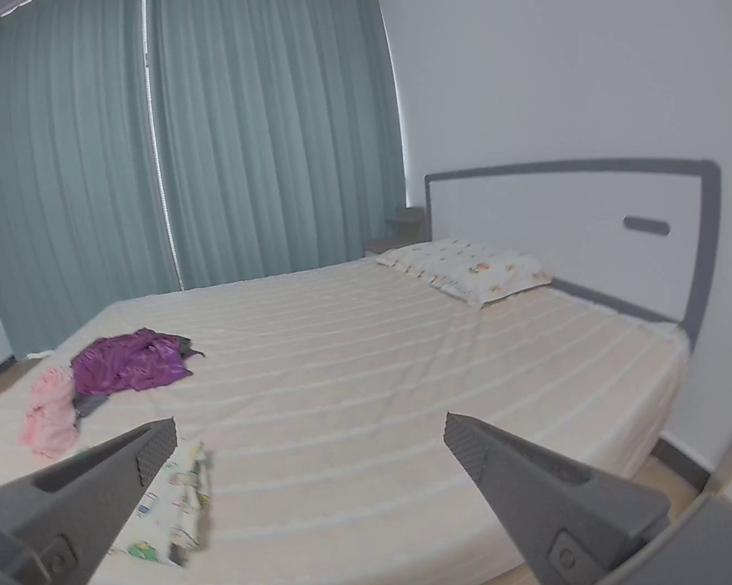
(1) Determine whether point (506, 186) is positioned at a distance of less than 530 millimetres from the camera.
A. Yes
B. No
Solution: B.
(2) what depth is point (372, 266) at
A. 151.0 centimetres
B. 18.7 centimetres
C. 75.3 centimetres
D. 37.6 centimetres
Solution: A.
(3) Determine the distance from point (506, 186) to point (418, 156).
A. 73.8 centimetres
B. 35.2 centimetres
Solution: A.
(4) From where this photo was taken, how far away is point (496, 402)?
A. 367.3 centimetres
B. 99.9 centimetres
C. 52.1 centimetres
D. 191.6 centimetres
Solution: C.
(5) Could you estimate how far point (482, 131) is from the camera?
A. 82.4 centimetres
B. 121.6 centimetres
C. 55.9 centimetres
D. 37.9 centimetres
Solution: B.
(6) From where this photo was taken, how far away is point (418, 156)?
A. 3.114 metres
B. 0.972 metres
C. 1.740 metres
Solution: C.
